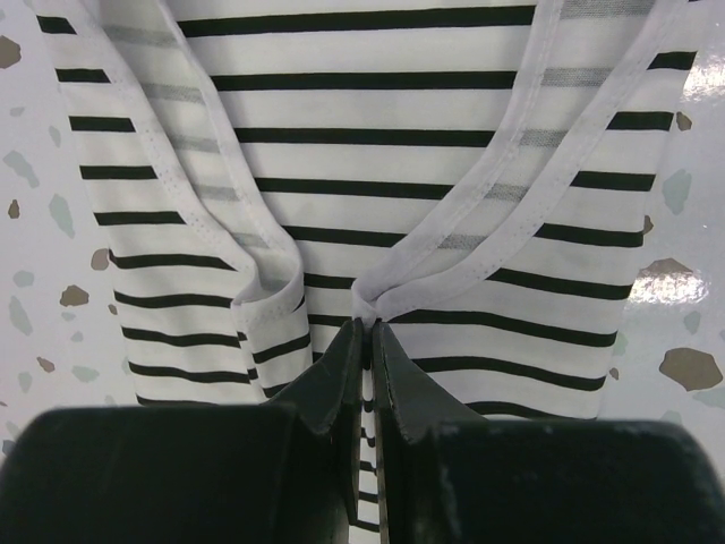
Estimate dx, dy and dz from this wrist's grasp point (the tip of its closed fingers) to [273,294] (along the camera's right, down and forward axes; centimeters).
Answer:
(-3.5, -1.2, 1.7)

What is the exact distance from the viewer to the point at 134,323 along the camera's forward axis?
0.687ft

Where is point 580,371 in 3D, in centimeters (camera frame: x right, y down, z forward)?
(7.9, 3.5, 16.7)

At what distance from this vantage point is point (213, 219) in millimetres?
178

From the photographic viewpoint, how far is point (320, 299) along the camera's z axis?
184 mm

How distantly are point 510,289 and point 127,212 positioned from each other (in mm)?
160

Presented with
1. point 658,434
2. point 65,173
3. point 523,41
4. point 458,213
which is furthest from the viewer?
point 65,173

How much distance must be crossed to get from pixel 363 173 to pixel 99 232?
12.8 cm

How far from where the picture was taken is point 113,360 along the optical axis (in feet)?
0.740

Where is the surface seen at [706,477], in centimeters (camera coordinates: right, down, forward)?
(2.4, 1.4, 3.1)

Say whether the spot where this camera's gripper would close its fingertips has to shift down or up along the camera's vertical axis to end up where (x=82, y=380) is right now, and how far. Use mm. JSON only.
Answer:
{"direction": "down", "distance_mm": 36}

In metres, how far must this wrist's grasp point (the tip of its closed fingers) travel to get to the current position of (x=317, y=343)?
0.048

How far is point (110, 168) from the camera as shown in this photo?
7.16 inches

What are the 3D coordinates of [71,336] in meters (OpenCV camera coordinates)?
(-0.154, 0.029, 0.226)

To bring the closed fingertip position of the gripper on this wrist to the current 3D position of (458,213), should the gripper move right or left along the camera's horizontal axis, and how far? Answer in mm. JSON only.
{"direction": "right", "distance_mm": 32}

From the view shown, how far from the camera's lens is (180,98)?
0.166m

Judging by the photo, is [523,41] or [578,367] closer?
[523,41]

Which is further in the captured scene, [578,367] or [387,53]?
[578,367]

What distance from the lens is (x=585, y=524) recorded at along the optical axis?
29 millimetres

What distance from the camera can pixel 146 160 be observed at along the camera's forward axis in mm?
178

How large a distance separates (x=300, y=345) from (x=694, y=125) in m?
0.156

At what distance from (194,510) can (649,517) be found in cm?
3.0

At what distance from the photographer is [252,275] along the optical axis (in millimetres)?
181

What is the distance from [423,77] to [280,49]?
0.167ft

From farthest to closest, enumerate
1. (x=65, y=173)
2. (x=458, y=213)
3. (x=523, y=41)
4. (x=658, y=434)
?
(x=65, y=173) → (x=458, y=213) → (x=523, y=41) → (x=658, y=434)

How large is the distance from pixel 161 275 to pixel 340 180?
0.308 ft

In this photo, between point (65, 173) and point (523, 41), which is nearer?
point (523, 41)
